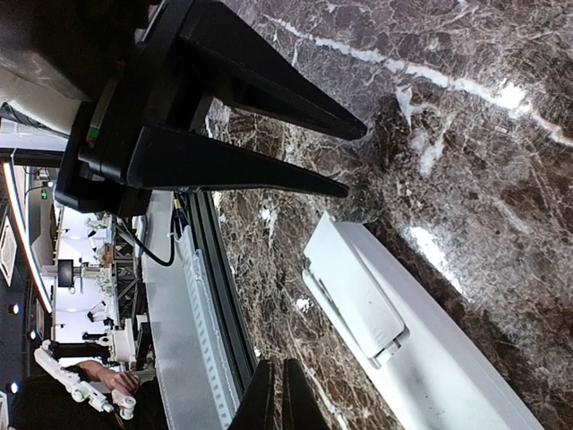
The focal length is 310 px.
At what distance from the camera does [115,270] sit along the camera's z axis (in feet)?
9.096

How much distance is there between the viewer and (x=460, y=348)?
0.268ft

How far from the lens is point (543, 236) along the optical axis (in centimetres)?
7.2

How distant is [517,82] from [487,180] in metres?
0.038

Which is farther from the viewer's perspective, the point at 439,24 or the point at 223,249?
the point at 223,249

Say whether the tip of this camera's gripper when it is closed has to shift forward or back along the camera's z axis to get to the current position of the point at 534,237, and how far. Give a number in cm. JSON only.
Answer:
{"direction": "back", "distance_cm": 1.9}

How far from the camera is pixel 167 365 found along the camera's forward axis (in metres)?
0.505

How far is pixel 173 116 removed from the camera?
0.415ft

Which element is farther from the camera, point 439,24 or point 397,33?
point 397,33

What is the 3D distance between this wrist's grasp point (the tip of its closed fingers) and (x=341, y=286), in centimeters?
4.4

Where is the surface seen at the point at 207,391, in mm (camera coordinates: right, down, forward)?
(-83, 206, 315)

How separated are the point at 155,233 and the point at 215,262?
35.9cm

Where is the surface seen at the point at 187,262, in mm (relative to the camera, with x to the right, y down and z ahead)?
(-116, 59, 379)

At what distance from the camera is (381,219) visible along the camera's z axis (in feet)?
0.437

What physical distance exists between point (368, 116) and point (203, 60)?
8.4cm

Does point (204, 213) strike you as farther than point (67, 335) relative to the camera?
No

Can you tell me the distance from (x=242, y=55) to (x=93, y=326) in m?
3.459

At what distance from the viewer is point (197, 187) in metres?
0.099

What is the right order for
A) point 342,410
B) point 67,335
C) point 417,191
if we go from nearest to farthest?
point 417,191, point 342,410, point 67,335

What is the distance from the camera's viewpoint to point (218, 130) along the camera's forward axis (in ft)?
1.042

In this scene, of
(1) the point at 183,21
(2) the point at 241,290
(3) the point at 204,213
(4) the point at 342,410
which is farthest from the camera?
(3) the point at 204,213

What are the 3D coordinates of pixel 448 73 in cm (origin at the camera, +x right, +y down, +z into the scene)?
(6.9, -5.8, 10.3)

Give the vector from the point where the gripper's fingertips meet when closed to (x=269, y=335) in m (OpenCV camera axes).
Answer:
(-0.007, 0.035, 0.117)

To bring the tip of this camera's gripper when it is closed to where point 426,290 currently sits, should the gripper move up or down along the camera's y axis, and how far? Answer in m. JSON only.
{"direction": "up", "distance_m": 0.022}

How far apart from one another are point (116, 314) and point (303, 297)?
303.9 centimetres

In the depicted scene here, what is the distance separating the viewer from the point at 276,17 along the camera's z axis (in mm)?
226

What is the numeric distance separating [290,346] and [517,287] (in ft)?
0.471
